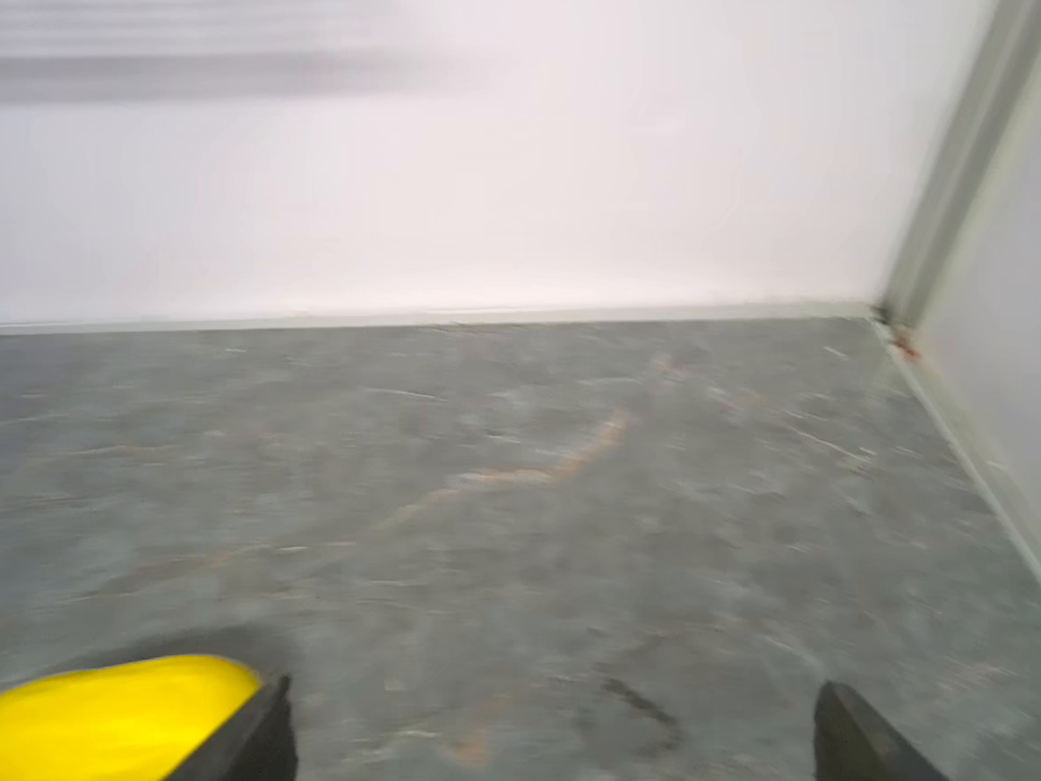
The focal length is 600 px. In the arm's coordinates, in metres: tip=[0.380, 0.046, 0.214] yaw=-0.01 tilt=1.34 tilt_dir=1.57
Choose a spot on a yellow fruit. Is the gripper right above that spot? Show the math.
Yellow fruit: pixel (55, 756)
Where the gripper would land: below the image
Error right in the image ≈ -0.200 m
Error up in the image ≈ 0.054 m
Image right, in the arm's axes = (cos(yaw), sin(yaw)) = (cos(-0.01), sin(-0.01)) = (1.000, -0.010)
Image up, in the arm's axes = (-sin(yaw), cos(yaw)) = (0.010, 1.000)
Move = error right · image right + error up · image up = -0.200 · (1.000, -0.010) + 0.054 · (0.010, 1.000) = (-0.199, 0.056) m
Target = tip + move = (0.380, 0.046) + (-0.199, 0.056) = (0.181, 0.102) m
Length of the move = √((-0.199)² + 0.056²) = 0.207 m
Lined up (within 0.02 m)? 0.207 ≥ 0.02, so no
